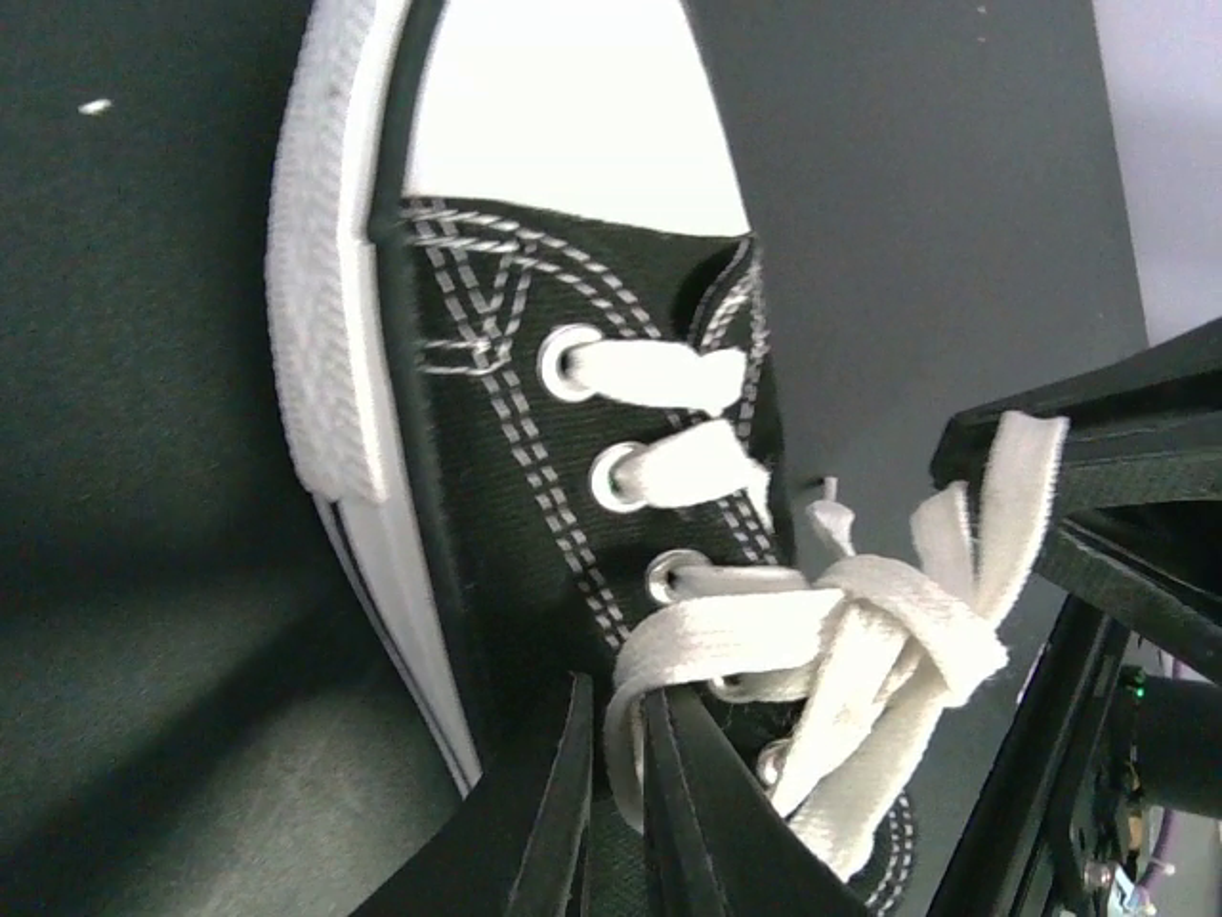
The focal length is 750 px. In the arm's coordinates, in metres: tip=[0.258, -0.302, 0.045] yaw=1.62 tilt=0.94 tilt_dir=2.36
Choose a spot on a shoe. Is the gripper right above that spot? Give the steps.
Shoe: at (516, 295)
Where the gripper would land: (617, 724)
Error right in the picture ≈ -0.020 m
Error up in the picture ≈ 0.051 m
Picture right, in the arm's axes = (cos(yaw), sin(yaw)) = (cos(1.62), sin(1.62)) = (-0.049, 0.999)
Picture up, in the arm's axes = (-sin(yaw), cos(yaw)) = (-0.999, -0.049)
Move = error right · picture right + error up · picture up = -0.020 · (-0.049, 0.999) + 0.051 · (-0.999, -0.049) = (-0.050, -0.022) m
New position = tip + move = (0.258, -0.302) + (-0.050, -0.022) = (0.208, -0.324) m
Distance to move = √((-0.050)² + (-0.022)²) = 0.055 m
Lined up (within 0.02 m)? 0.055 ≥ 0.02, so no
